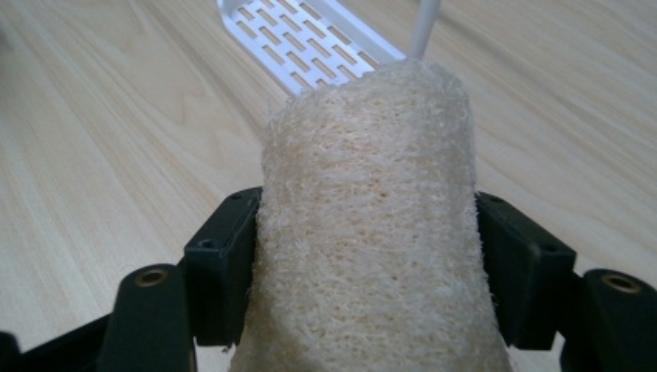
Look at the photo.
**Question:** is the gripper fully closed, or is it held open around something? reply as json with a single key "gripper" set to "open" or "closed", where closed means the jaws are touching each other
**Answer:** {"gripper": "open"}

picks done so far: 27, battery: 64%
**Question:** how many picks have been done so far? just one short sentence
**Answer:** 27 picks have been done so far.

**Question:** depth from camera for the loofah sponge seen at column 364, row 225
**Answer:** 2.7 inches

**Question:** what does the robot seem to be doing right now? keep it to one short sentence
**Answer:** it seems to be picking up or moving a loofah sponge with its gripper.

**Question:** Is the distance from the camera to the surface at column 601, row 251 smaller than the distance from the camera to the surface at column 465, row 65?
**Answer:** Yes

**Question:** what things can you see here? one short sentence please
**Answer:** there's a beige loofah sponge between black gripper jaws, a white slotted tray-like piece and a thin white rod, all over a light wood-grain surface.

